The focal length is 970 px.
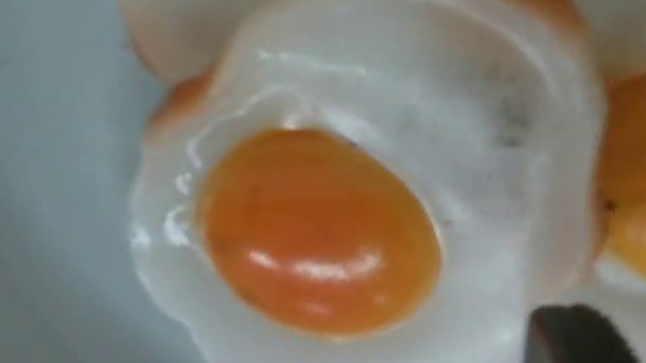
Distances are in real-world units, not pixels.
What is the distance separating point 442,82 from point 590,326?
0.035 m

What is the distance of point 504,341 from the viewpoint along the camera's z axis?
13.6cm

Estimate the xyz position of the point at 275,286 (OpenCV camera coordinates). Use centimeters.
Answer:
(-0.6, 1.4, 12.9)

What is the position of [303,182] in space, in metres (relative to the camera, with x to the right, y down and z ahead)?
(-0.003, 0.000, 0.126)

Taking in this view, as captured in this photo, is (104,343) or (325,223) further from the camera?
(104,343)

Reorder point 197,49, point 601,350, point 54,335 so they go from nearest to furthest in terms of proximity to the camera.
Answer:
point 601,350, point 197,49, point 54,335

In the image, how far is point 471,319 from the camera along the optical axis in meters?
0.135

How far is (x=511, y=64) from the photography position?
0.123 m

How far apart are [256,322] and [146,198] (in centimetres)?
2.4

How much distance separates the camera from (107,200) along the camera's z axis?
0.551 feet

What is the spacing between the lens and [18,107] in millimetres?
164

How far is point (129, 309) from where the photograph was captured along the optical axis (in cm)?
17.5

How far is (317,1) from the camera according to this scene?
125mm

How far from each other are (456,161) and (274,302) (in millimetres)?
31

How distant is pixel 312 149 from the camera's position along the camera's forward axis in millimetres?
127

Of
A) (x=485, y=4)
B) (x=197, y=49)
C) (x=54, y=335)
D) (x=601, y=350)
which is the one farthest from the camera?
(x=54, y=335)

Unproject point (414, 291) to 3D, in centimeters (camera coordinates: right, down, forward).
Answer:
(1.2, 1.5, 13.0)

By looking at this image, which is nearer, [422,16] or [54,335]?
[422,16]

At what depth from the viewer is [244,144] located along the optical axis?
5.16 inches

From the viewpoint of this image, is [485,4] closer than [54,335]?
Yes

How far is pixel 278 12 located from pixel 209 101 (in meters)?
0.016

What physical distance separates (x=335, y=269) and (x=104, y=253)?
61mm

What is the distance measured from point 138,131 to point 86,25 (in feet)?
0.065
